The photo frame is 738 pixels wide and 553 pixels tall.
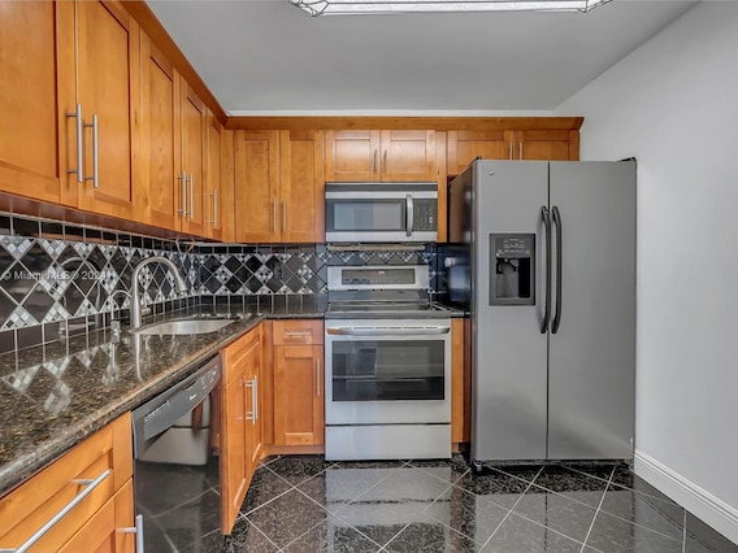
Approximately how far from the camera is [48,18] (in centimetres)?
103

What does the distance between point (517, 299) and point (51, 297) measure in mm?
2230

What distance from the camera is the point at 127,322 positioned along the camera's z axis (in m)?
1.95

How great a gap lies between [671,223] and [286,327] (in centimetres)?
214

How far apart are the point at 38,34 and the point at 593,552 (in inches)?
102

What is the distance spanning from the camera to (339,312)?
7.74 ft

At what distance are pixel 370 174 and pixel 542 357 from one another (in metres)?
1.61

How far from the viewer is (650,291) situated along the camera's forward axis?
217 cm

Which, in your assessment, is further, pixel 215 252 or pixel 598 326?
pixel 215 252

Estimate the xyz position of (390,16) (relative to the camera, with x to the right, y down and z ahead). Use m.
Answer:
(0.10, -1.20, 1.79)

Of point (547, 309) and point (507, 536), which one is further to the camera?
point (547, 309)

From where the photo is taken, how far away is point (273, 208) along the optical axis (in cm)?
270

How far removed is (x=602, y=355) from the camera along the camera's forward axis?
2.26 metres

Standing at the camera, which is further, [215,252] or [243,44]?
[215,252]

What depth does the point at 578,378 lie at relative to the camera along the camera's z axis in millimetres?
2266

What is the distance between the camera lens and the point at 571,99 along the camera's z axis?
8.97ft

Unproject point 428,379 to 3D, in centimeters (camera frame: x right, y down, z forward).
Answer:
(36, 63, 237)

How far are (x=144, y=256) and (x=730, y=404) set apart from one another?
2.96 metres

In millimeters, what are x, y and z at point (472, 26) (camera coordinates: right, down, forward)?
(492, -1199, 1875)

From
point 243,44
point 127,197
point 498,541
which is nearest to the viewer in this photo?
point 127,197

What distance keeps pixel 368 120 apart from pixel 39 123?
1999 mm

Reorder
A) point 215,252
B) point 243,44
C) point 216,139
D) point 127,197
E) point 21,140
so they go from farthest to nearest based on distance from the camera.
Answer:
point 215,252, point 216,139, point 243,44, point 127,197, point 21,140

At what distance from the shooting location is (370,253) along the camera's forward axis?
9.75 feet
